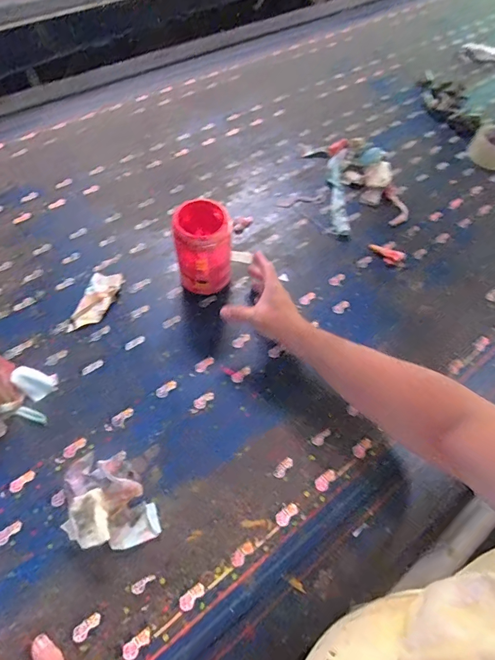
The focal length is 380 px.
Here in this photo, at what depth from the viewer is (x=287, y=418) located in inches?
23.26

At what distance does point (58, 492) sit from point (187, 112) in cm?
94.0

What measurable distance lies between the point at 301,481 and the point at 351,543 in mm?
101

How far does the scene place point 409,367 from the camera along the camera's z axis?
495mm

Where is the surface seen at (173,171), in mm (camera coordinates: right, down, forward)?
(-173, -370, 879)

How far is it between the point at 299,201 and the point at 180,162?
0.302 metres

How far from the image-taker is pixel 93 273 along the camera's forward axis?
0.700 meters

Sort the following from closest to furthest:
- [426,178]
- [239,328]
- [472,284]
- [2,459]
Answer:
[2,459]
[239,328]
[472,284]
[426,178]

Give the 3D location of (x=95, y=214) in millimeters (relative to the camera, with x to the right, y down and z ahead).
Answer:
(-320, -242, 795)

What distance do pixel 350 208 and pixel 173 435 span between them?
60.5cm

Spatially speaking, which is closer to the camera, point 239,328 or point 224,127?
point 239,328

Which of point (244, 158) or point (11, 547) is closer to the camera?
point (11, 547)

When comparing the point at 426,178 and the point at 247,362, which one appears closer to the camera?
the point at 247,362

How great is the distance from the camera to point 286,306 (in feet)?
1.918

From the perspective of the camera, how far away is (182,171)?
876mm

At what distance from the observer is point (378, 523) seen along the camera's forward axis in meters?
0.523

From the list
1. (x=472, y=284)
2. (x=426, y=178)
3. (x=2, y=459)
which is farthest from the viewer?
(x=426, y=178)

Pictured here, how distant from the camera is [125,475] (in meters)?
0.483

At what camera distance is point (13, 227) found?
2.524 feet

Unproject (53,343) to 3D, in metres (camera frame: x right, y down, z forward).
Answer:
(-0.326, 0.022, 0.635)

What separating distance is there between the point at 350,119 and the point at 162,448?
952 mm

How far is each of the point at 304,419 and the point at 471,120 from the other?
988 millimetres

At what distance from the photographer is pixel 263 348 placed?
2.131 feet
